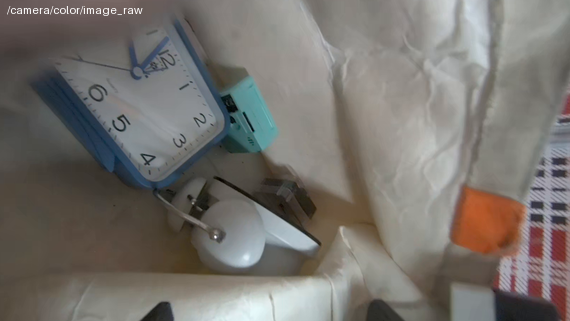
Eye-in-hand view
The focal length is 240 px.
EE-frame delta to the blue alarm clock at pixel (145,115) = Left 0.095 m, up 0.045 m, forward 0.124 m
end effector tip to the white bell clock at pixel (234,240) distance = 0.063 m
